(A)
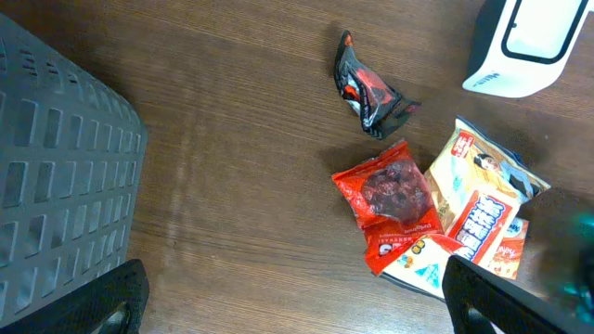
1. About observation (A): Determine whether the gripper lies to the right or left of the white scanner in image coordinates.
Left.
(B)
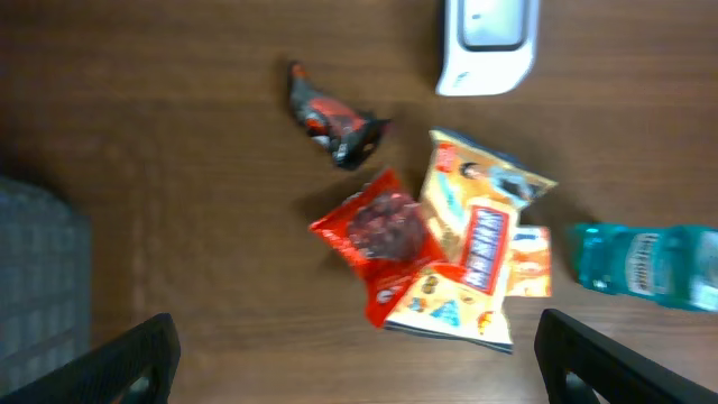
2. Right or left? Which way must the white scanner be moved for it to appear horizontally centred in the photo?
Left.
